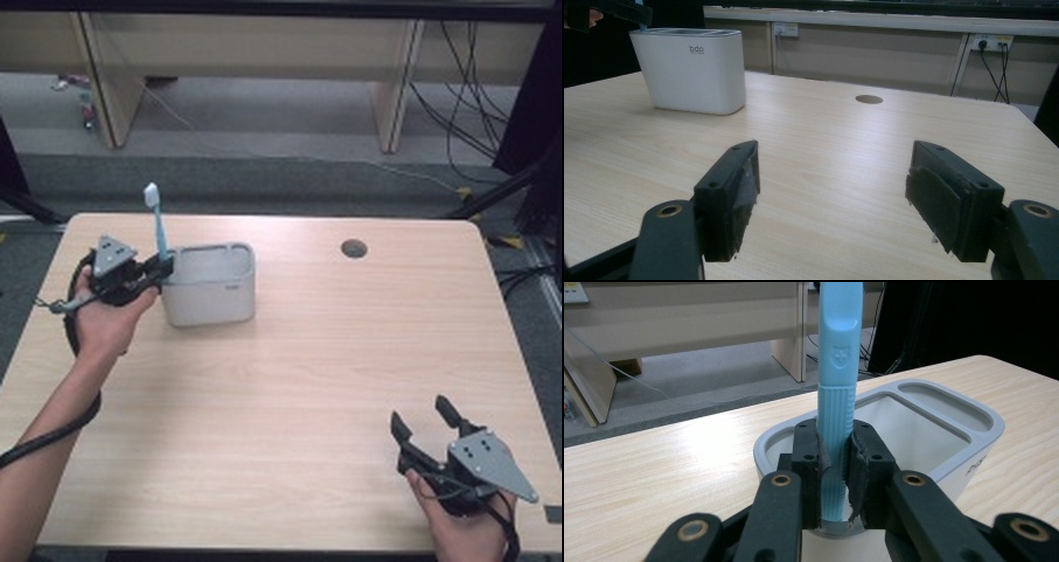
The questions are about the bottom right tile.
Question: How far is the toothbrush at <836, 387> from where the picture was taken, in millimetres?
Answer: The camera is 86mm from the toothbrush at <836, 387>.

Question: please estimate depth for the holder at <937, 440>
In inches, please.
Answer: Around 6.7in.

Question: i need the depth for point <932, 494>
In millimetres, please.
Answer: Close to 63mm.

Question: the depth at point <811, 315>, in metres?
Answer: Maybe 1.517m.

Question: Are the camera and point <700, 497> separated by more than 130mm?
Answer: Yes.

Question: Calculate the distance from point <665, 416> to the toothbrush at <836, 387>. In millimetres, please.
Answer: Approximately 1578mm.

